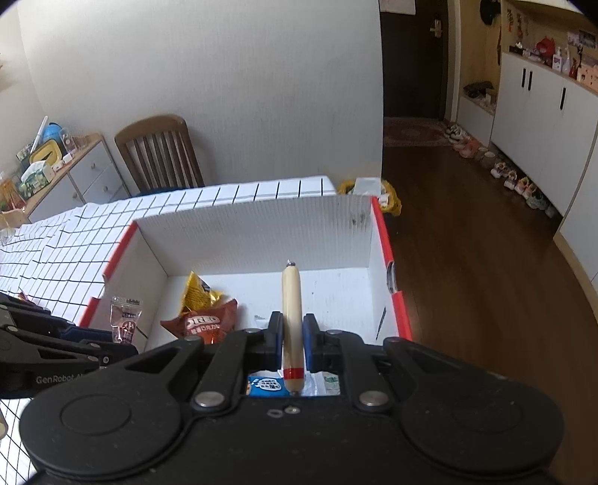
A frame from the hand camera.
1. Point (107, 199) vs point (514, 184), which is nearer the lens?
point (107, 199)
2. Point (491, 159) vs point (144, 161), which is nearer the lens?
point (144, 161)
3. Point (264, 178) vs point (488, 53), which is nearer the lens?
point (264, 178)
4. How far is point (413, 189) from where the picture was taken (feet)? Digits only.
5.5
